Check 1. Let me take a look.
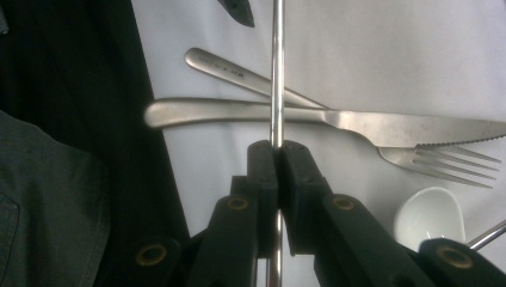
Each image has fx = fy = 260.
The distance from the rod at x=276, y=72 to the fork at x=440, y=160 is 13.9 cm.
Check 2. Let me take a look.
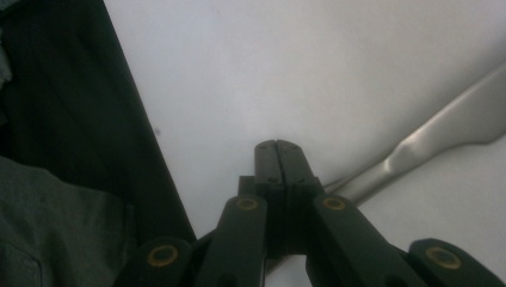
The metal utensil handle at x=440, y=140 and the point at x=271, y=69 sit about 7.5 cm from each other.
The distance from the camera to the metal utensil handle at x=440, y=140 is 10.3 cm.
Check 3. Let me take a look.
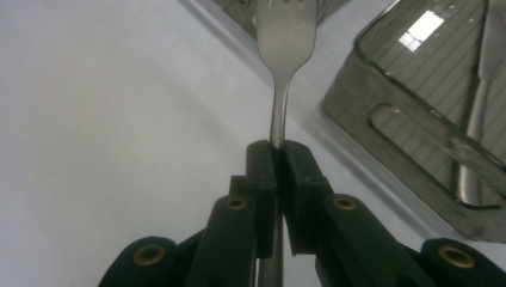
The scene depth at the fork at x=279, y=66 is 10.4 cm.
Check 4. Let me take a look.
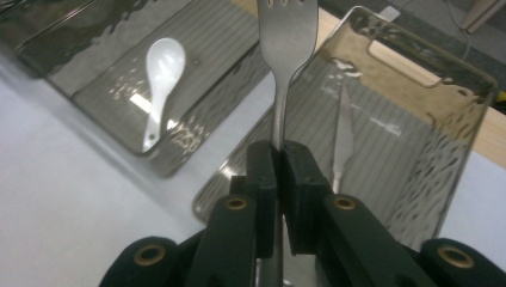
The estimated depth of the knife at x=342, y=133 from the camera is 29.1 cm.
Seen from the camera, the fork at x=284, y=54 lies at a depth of 10.4 cm.
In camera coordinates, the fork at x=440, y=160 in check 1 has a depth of 16.8 cm.
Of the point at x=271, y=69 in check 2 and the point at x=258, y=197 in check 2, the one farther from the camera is the point at x=271, y=69 in check 2.
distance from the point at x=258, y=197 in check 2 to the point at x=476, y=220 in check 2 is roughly 8.9 cm
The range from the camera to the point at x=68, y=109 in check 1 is 19.8 cm.
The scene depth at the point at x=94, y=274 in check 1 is 20.9 cm.
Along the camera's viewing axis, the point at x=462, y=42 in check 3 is 23.3 cm out.
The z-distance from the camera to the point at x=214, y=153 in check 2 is 11.6 cm.
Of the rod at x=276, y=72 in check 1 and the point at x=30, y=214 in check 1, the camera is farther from the point at x=30, y=214 in check 1.
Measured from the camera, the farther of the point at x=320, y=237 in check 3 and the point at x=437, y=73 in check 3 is the point at x=437, y=73 in check 3.
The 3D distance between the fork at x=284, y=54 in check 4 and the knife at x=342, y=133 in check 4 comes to 20.8 cm.
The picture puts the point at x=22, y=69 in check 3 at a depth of 21.2 cm.
